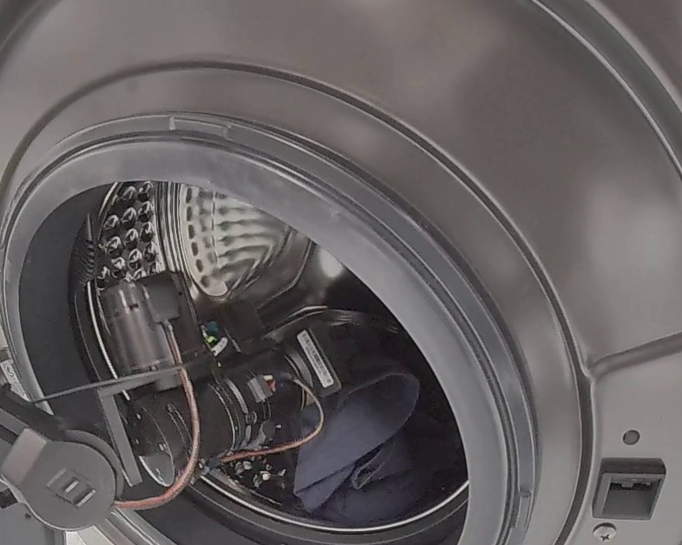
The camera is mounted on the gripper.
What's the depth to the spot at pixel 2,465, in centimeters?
14 cm
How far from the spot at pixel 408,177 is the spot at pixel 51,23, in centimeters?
14 cm
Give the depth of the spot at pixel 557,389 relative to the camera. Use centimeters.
12 cm
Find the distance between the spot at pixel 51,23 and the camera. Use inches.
5 in
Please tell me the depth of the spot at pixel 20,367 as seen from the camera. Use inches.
9 in
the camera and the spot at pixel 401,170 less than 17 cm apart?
yes
